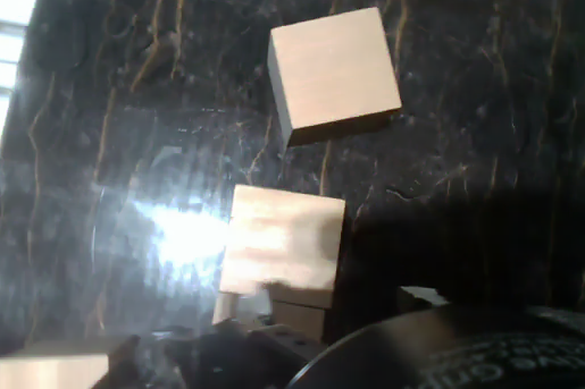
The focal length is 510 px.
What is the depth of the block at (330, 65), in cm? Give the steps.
Real size ≈ 7.0 cm
Edges: (320, 18), (345, 134)
Size in pixels = √((345 - 320)² + (134 - 18)²) = 119 px
Distance from the camera = focal length × real size / size in pixels = 510 × 7.0 / 119 = 30.0 cm
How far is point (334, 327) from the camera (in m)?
0.328
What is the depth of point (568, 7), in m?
0.334
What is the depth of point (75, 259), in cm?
33.0
